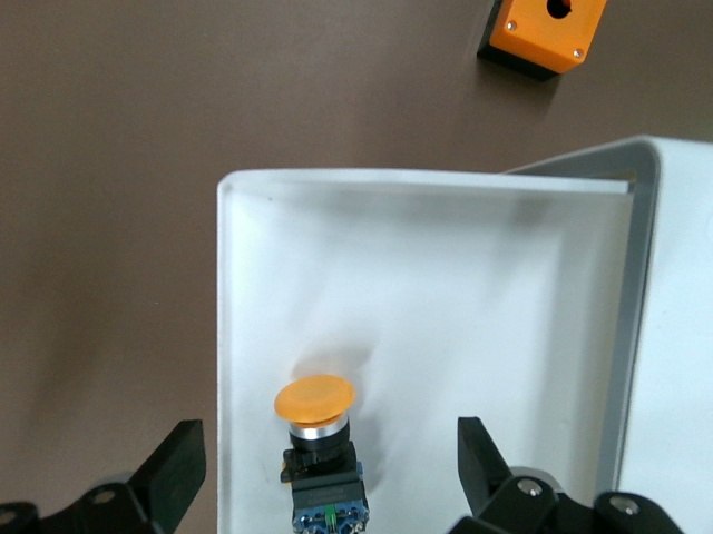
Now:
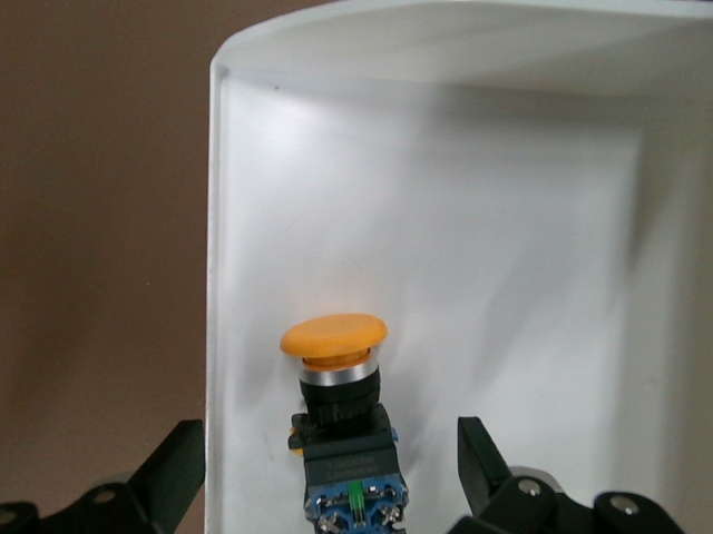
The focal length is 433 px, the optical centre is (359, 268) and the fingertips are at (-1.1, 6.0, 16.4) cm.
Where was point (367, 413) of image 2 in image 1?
[338, 456]
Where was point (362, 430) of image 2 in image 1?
[335, 468]
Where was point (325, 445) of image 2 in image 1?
[308, 480]
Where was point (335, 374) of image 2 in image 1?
[316, 430]
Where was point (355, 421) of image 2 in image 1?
[330, 462]
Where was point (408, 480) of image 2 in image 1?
[371, 499]
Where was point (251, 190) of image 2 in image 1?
[251, 282]
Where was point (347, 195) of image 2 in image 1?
[326, 284]
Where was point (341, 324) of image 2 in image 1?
[320, 390]
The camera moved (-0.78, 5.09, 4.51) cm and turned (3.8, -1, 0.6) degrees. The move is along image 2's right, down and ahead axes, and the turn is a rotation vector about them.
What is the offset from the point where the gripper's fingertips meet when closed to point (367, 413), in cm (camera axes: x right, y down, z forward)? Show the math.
In image 1: (338, 456)
Lens distortion: small
Corrected for the turn = (338, 456) rotated by (-3.8, 1, -0.6) degrees = (347, 491)
Parallax in y = 491 − 413 = 78 px
Pixels from centre = 491 − 268 = 223 px
Depth = (focal length × move down − pixels from centre × move ahead) / parallax = (433 × 5.09 − 223 × 4.51) / 78 = (2203.97 − 1005.73) / 78 = 1198.24 / 78 = 15.4 cm
Right of the camera = (x − centre x) × depth / focal length = (367 − 359) × 15.4 / 433 = 0.3 cm
Down from the camera = (y − centre y) × depth / focal length = (413 − 268) × 15.4 / 433 = 5.2 cm
Offset = (right, down, depth) − fingertips = (0.3, 5.2, 15.4) − (-1.1, 6.0, 16.4) = (1.4, -0.8, -1.0) cm
Would the fingertips close on that exact spot? yes
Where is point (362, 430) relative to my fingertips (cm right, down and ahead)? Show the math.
In image 1: (335, 468)
Lens distortion: small
Corrected for the turn = (335, 468) rotated by (-3.8, 1, -0.6) degrees = (344, 504)
Parallax in y = 504 − 430 = 74 px
Pixels from centre = 504 − 268 = 236 px
Depth = (focal length × move down − pixels from centre × move ahead) / parallax = (433 × 5.09 − 236 × 4.51) / 74 = (2203.97 − 1064.36) / 74 = 1139.61 / 74 = 15.4 cm
Right of the camera = (x − centre x) × depth / focal length = (362 − 359) × 15.4 / 433 = 0.1 cm
Down from the camera = (y − centre y) × depth / focal length = (430 − 268) × 15.4 / 433 = 5.8 cm
Offset = (right, down, depth) − fingertips = (0.1, 5.8, 15.4) − (-1.1, 6.0, 16.4) = (1.2, -0.2, -1.0) cm
Would the fingertips close on that exact spot? yes
